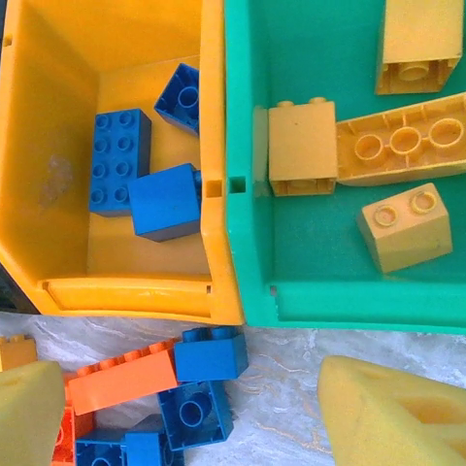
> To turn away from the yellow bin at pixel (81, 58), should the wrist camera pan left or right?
Right.
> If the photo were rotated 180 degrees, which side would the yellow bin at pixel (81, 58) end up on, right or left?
Right.
